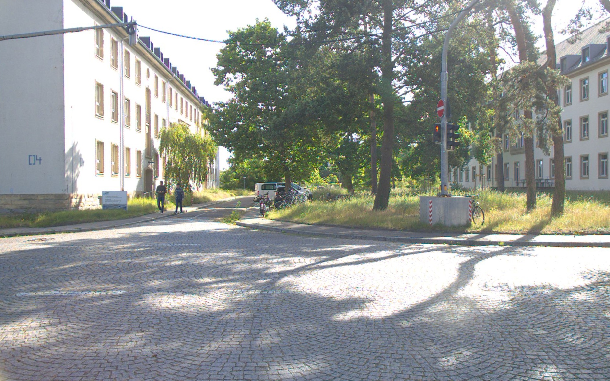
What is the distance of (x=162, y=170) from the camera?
50567 millimetres

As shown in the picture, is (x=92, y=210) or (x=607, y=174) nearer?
(x=92, y=210)

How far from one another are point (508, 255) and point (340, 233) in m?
6.87

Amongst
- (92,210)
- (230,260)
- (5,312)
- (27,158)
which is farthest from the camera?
(92,210)

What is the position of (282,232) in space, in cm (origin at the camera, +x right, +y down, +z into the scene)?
(-79, 140, 1879)

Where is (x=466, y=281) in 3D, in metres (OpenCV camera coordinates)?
(2.56, 1.38, 8.37)

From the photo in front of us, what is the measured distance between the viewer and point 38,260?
1125cm

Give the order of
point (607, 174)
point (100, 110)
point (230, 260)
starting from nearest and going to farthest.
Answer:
point (230, 260) → point (100, 110) → point (607, 174)

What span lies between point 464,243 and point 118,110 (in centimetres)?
2933

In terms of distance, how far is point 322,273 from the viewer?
911 cm

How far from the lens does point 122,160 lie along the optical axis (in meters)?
38.1

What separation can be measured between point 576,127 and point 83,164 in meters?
44.3

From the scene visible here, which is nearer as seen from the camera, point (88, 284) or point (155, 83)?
point (88, 284)

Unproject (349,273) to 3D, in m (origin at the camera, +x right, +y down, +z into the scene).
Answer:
(0.78, 1.38, 9.19)

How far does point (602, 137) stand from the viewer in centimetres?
4682

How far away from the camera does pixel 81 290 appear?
25.7ft

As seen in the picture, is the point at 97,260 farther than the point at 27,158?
No

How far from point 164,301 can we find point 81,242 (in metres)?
9.09

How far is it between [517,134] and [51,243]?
15876 millimetres

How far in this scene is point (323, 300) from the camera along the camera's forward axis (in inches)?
285

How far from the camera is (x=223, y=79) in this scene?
39.8 metres

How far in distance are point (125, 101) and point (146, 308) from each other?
34751mm

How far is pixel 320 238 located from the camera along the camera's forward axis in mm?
15969
